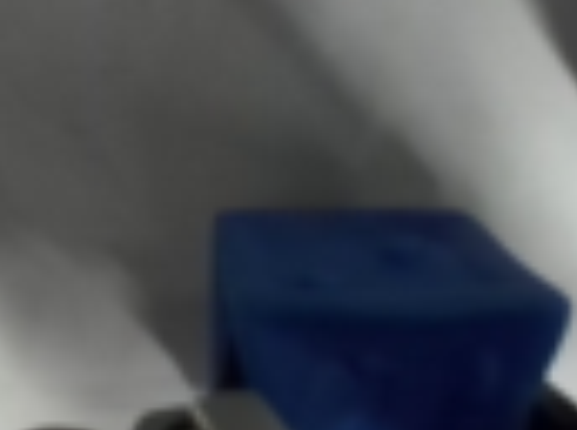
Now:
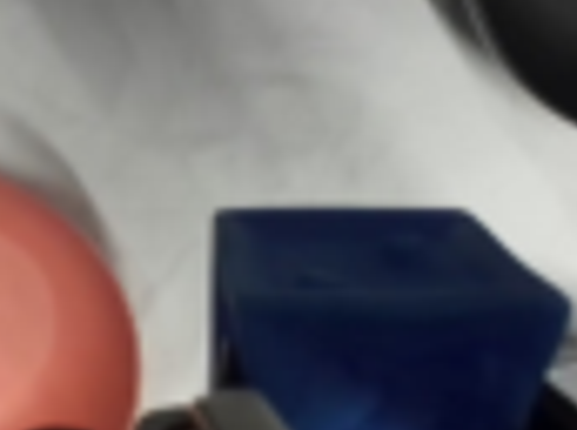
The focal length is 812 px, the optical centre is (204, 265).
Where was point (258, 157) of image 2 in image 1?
hidden
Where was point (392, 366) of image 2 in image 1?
moved
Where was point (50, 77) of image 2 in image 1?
out of view
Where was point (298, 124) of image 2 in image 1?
hidden
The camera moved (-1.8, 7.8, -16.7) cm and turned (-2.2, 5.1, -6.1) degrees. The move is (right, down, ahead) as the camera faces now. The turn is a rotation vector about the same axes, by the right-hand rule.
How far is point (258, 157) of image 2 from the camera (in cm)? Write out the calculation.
In image 1: hidden, so can't triangulate
Depth by eye ≈ 36.4 cm
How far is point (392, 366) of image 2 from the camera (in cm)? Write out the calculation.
In image 1: it moved, so can't triangulate
Depth by eye ≈ 12.5 cm
